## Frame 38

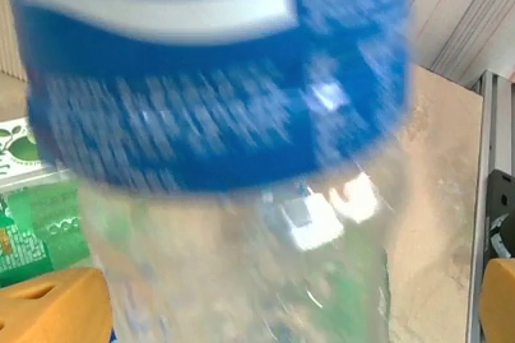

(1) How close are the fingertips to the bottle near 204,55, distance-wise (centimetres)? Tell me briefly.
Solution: 5.4 centimetres from the fingertips.
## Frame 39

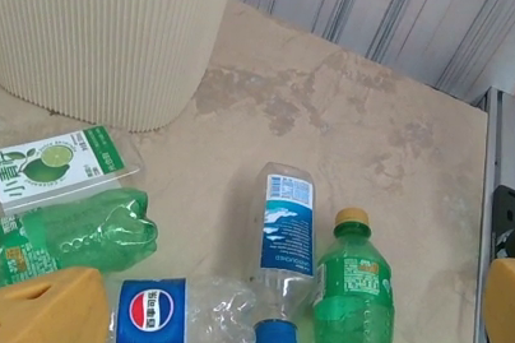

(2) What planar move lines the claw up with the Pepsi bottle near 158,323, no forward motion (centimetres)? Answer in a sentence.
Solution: Adjust 8.1 centimetres to the left and 18.5 centimetres down.
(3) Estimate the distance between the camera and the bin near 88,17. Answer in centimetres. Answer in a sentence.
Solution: I'd say 39.7 centimetres.
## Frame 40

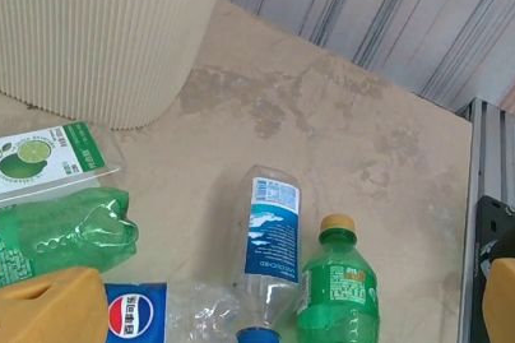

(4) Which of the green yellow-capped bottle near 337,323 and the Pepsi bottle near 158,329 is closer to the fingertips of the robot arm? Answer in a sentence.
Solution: Pretty sure it's the Pepsi bottle.
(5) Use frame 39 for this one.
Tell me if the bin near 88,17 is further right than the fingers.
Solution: nope
